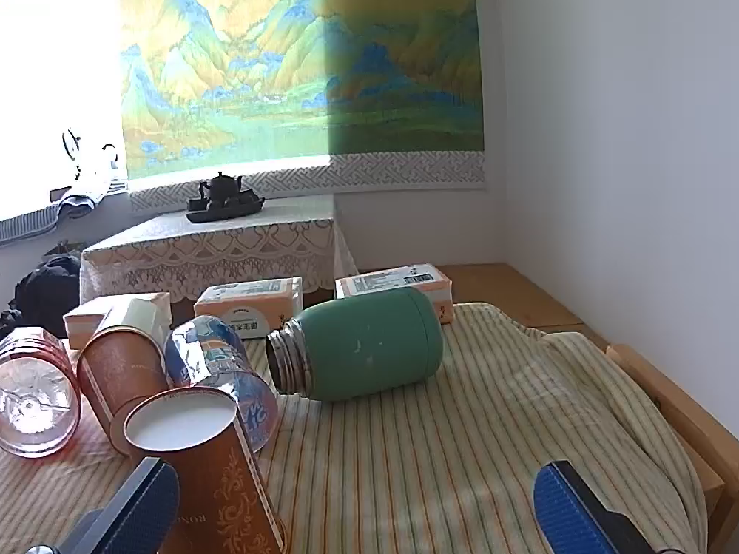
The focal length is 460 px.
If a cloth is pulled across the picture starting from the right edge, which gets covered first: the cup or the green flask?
the green flask
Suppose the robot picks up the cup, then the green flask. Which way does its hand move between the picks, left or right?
right
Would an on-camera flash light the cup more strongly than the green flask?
yes
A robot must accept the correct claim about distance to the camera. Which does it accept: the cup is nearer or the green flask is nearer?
the cup is nearer
